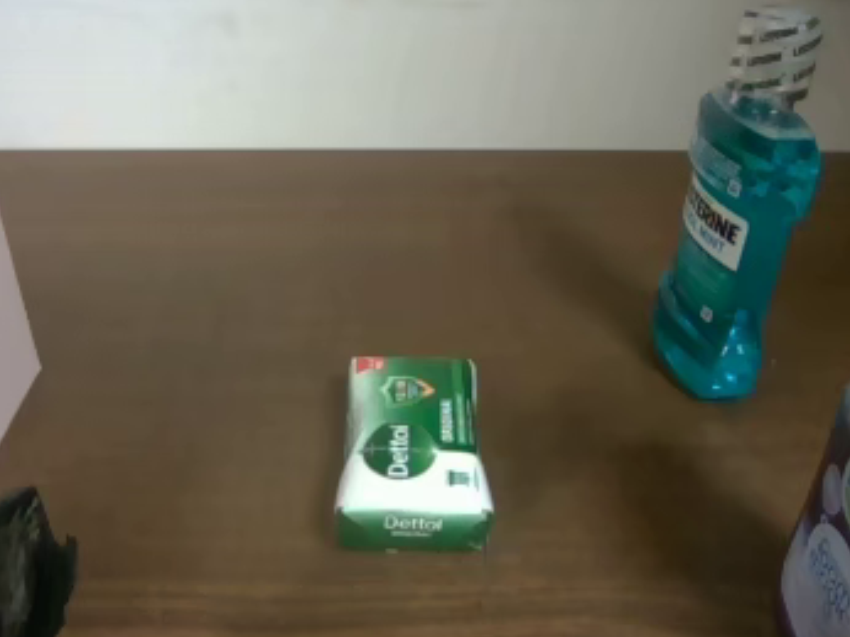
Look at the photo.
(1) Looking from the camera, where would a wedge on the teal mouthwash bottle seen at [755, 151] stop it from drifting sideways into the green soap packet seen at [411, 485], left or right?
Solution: left
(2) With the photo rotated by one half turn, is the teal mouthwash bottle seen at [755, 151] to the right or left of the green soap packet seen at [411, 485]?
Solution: left
